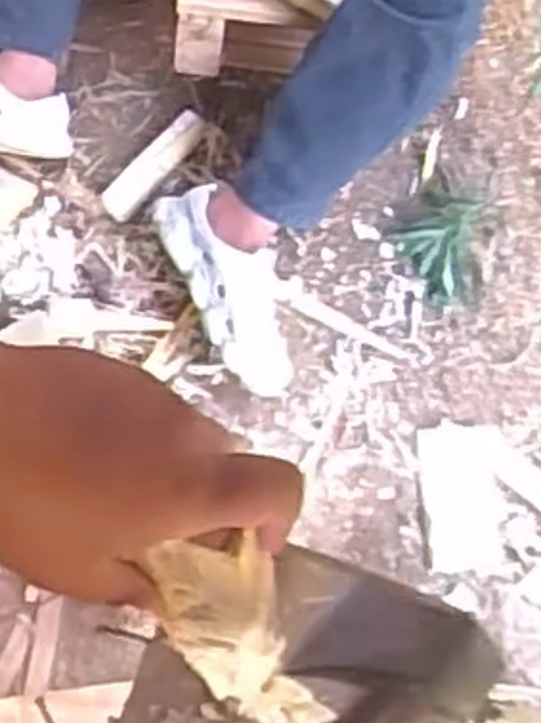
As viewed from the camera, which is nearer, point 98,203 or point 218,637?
point 218,637

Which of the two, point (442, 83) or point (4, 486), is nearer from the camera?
point (4, 486)

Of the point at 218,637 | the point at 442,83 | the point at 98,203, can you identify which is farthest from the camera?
the point at 98,203

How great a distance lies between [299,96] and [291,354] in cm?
32.9

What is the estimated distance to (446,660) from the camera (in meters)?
0.486

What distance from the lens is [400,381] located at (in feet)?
5.004

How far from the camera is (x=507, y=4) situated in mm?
1629

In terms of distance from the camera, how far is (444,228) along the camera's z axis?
5.051ft

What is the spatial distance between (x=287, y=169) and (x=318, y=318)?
0.216 m

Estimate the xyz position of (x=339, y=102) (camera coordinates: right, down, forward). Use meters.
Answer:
(0.086, -0.319, 1.380)

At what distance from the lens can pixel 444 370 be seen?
1545mm

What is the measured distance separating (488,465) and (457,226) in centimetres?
31.5

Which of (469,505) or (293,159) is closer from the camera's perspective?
(293,159)

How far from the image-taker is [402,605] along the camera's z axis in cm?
52.9

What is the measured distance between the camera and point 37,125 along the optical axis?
1.442 meters

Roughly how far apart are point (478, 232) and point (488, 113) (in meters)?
0.186

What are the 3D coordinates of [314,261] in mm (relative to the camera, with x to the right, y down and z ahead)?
(58, -135, 1517)

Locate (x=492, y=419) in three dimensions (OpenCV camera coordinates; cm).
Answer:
(28.9, 7.1, 155.0)

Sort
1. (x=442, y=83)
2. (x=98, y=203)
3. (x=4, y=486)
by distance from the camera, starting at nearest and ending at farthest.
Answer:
1. (x=4, y=486)
2. (x=442, y=83)
3. (x=98, y=203)

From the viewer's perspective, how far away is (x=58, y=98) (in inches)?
56.64

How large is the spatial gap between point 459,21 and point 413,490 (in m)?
0.597

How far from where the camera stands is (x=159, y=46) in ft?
5.166

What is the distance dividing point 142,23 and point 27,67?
0.233m
